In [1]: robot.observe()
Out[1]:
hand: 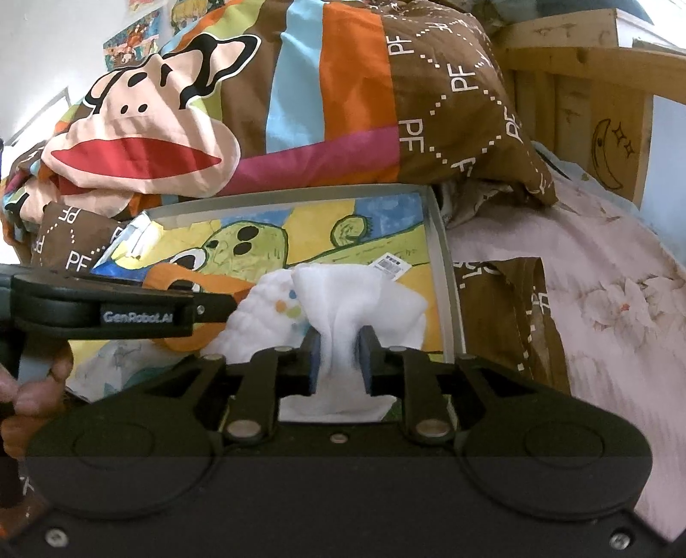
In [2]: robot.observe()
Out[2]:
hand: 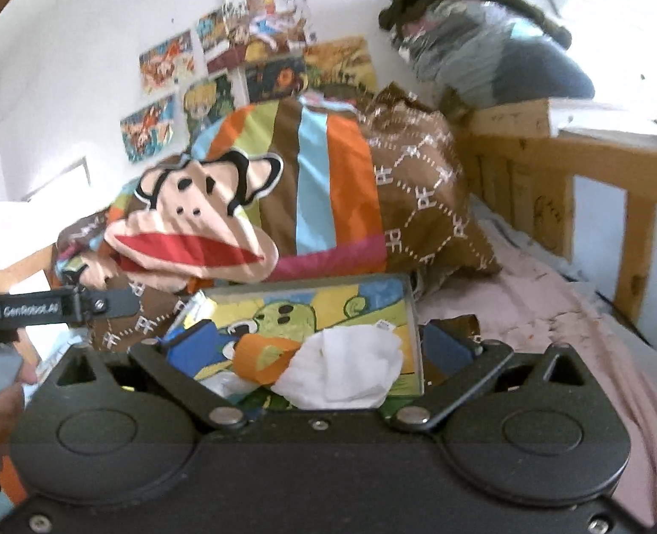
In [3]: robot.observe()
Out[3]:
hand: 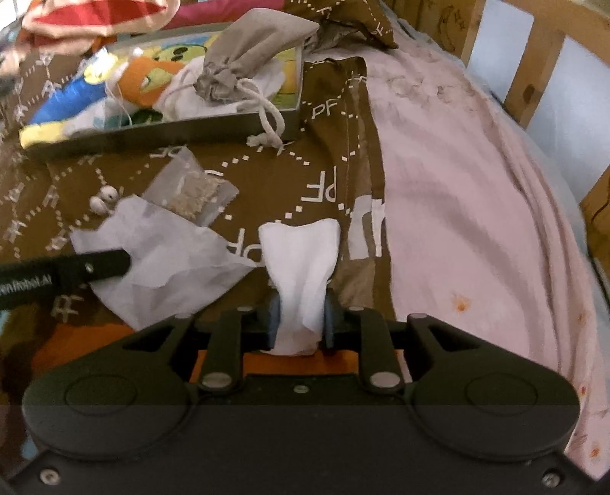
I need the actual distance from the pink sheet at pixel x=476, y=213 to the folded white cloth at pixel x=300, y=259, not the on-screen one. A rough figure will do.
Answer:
approximately 0.15 m
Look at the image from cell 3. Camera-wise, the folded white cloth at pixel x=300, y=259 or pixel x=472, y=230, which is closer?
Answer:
the folded white cloth at pixel x=300, y=259
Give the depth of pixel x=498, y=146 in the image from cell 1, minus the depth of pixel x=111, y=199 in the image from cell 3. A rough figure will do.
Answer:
0.05 m
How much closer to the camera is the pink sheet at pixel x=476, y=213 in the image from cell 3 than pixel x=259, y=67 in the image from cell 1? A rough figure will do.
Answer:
0.11 m
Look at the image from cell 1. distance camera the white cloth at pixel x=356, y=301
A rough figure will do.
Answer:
approximately 0.14 m
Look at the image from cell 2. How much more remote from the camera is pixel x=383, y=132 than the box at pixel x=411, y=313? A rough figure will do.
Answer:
approximately 0.22 m
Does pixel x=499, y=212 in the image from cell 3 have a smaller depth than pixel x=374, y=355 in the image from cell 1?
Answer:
no
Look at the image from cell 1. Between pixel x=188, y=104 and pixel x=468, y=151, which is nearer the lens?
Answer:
pixel x=468, y=151
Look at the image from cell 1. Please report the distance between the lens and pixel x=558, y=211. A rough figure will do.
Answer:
approximately 0.29 m
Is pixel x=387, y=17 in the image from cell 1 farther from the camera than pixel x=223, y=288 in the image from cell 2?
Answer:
no
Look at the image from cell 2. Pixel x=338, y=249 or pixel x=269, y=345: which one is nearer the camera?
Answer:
pixel x=269, y=345
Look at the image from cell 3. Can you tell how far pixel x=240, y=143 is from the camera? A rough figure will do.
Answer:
approximately 0.24 m
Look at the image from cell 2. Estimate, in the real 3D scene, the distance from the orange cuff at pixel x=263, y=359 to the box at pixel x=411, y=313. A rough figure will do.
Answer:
approximately 0.20 m
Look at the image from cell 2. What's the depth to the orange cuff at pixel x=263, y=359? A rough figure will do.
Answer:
approximately 0.33 m
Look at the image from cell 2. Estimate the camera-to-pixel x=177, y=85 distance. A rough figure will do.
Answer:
approximately 1.20 m
